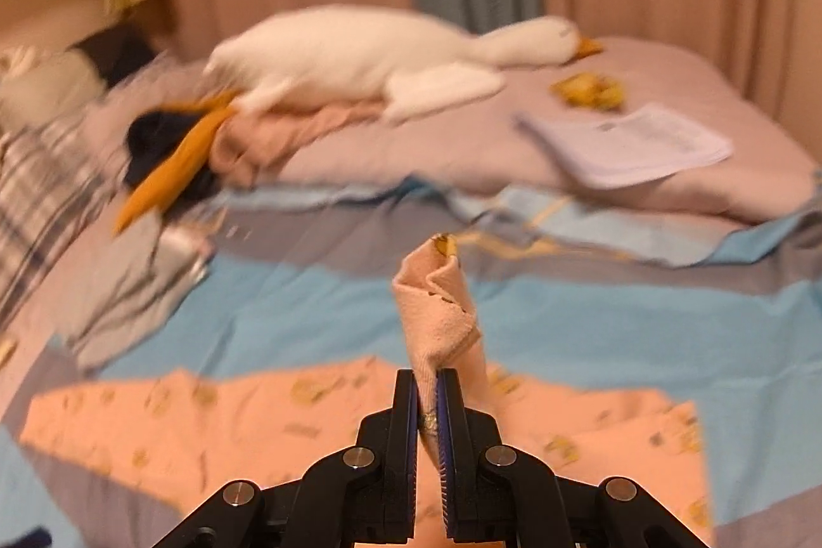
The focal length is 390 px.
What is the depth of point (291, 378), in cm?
34.2
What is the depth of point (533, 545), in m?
0.05
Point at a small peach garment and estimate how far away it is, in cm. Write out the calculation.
Position in the image: (431, 293)
Endpoints: (409, 355), (481, 338)
Size in pixels = √((481 - 409)² + (355 - 338)²) = 74 px
Actual size ≈ 2.5 cm
Distance = focal length × actual size / size in pixels = 390 × 2.5 / 74 = 13.2 cm
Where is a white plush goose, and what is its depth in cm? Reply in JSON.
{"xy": [308, 59], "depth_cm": 58.6}
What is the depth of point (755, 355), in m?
0.28
